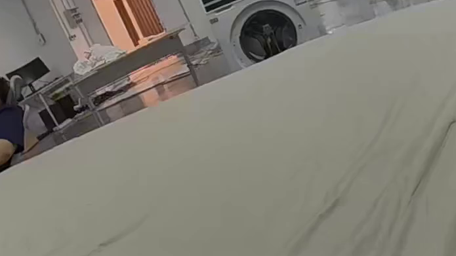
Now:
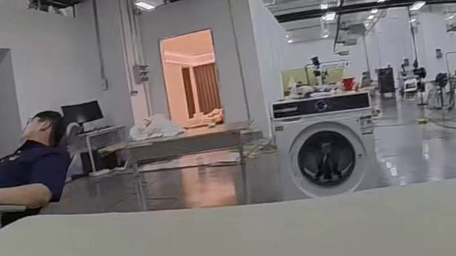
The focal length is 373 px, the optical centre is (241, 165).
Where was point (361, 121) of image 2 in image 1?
out of view
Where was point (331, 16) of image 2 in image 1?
out of view
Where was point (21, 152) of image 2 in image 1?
out of view
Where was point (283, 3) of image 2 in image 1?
out of view
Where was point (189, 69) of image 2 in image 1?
out of view
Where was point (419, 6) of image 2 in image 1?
out of view
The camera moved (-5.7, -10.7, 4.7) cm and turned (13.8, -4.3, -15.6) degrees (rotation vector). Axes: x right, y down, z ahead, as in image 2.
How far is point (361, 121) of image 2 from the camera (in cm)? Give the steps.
Same point in image 1: out of view, so can't triangulate
Depth by eye ~ 210.4 cm
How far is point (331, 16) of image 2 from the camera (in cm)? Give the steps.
Same point in image 1: out of view, so can't triangulate
Depth by eye ~ 788.8 cm
